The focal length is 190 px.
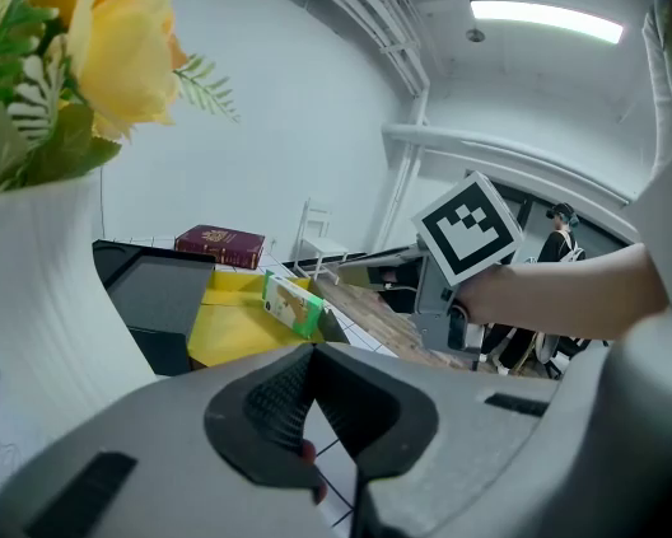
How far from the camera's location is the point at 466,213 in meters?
0.129

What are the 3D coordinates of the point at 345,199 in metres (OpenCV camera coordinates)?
(0.132, -0.869, 2.309)

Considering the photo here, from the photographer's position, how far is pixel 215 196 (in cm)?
117.5

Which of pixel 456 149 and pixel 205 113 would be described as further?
pixel 456 149

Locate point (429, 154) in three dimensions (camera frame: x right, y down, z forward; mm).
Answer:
(1403, -1615, 2423)

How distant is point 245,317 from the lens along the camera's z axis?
0.308m

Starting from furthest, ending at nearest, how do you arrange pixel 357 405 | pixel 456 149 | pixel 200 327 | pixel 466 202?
pixel 456 149, pixel 200 327, pixel 466 202, pixel 357 405

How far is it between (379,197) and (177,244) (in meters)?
2.900

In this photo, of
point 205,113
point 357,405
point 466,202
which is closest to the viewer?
point 357,405

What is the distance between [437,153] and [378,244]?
1.626 m

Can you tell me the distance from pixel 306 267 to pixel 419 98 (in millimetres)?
2805

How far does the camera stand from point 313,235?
2.194 metres

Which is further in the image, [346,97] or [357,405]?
[346,97]

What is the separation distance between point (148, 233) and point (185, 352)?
1.320 m

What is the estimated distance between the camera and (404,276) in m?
0.186

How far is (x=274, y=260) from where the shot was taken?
55.6 centimetres

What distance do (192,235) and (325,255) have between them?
1.494 meters

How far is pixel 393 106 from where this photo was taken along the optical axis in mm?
2185

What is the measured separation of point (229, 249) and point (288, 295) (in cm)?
23.9

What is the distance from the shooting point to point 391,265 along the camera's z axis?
0.186 m

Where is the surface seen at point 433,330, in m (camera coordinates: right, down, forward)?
(0.098, 0.062, 0.186)

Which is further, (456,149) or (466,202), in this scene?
(456,149)

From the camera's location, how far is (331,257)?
8.596 ft
